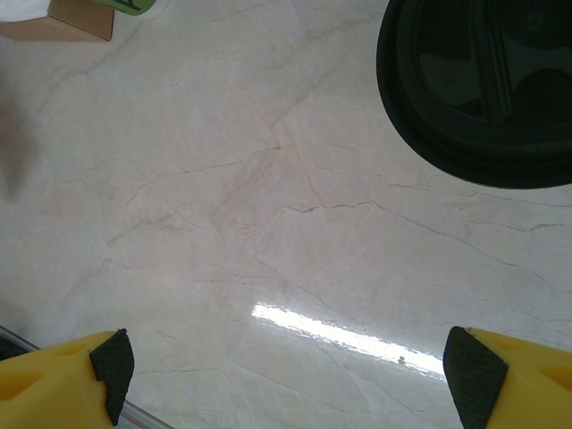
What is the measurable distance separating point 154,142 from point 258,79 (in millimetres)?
126

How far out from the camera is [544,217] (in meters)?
0.190

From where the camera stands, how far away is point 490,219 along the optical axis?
20.3 centimetres

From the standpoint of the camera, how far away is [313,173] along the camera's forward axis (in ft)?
0.839

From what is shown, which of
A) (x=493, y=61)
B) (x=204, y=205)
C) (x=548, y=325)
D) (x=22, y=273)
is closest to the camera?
(x=493, y=61)

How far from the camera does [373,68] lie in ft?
0.756

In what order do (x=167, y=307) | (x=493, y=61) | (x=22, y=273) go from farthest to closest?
(x=22, y=273)
(x=167, y=307)
(x=493, y=61)

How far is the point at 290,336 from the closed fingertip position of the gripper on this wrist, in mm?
191

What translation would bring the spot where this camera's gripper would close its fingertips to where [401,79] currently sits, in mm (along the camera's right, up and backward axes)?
(36, 78, -17)

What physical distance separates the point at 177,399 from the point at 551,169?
1.177ft

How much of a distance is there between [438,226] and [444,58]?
0.136 metres

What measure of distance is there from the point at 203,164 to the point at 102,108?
154 mm

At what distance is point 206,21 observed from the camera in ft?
0.969

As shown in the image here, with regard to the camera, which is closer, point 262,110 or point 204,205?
point 262,110

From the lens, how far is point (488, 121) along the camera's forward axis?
0.097 metres

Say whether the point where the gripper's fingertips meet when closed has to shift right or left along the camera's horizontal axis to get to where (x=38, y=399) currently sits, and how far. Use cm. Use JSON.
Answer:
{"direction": "left", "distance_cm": 4.4}

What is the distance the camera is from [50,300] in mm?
446

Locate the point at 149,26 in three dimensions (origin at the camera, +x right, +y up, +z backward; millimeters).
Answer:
(-125, 179, -329)

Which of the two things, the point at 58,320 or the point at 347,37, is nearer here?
the point at 347,37

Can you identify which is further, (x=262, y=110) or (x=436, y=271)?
(x=262, y=110)

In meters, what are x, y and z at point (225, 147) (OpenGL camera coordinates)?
(-0.047, 0.057, -0.294)

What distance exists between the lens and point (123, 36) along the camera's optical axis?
34.7 centimetres

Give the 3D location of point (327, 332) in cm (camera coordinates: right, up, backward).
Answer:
(3.4, -8.6, -25.8)

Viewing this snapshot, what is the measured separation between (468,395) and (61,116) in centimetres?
47.3

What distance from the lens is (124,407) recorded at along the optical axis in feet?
1.254

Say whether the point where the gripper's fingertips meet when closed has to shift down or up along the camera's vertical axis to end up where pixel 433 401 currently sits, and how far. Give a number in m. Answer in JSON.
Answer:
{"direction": "down", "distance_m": 0.085}

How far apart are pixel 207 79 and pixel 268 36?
0.065 m
